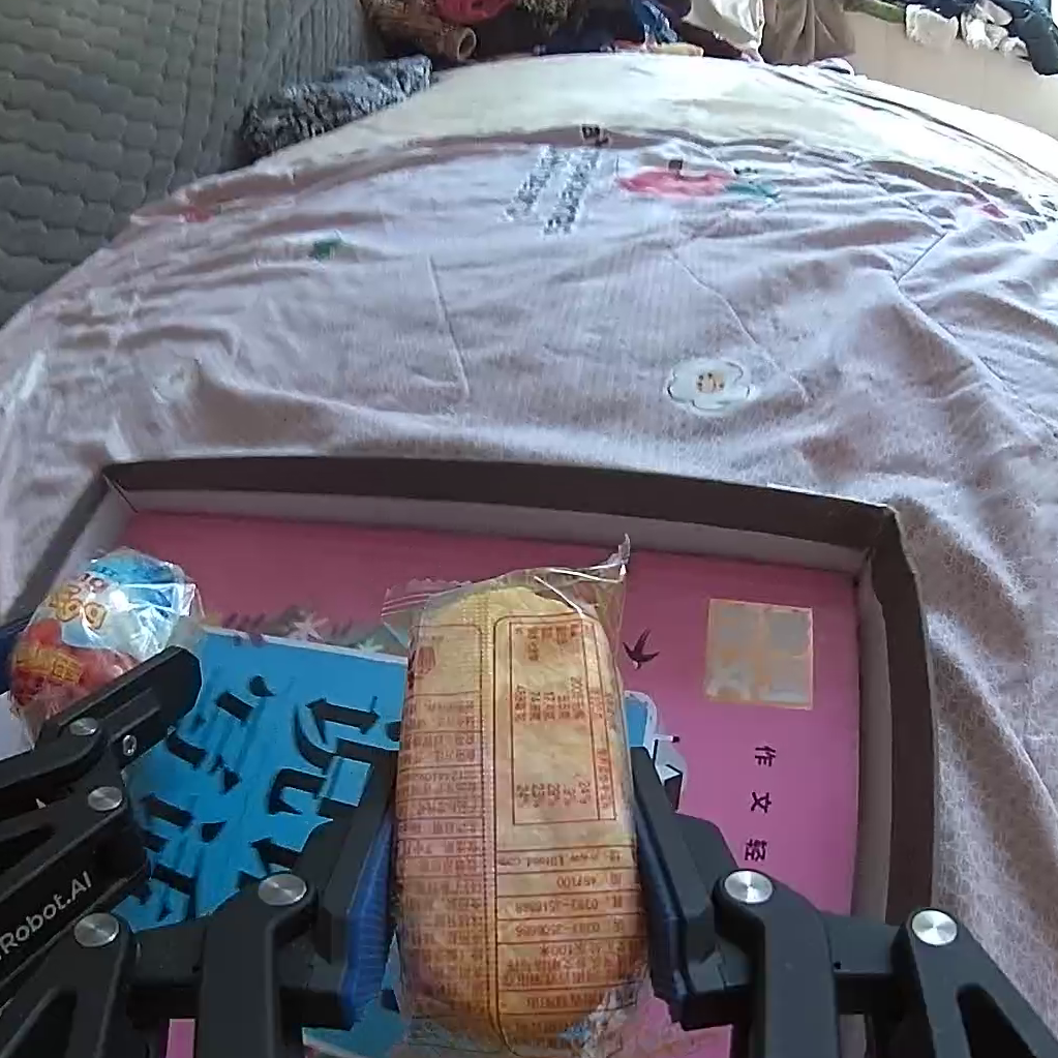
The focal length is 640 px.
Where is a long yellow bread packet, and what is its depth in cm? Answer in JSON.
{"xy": [520, 905], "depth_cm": 8.5}
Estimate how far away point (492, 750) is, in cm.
10.0
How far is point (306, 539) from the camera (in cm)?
22.4
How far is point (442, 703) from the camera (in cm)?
10.6
